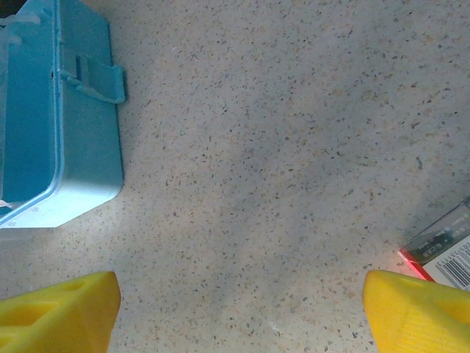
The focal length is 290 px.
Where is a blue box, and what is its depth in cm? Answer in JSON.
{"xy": [62, 165], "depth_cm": 24.1}
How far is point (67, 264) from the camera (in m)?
0.332
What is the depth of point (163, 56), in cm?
30.7
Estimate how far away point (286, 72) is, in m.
0.226
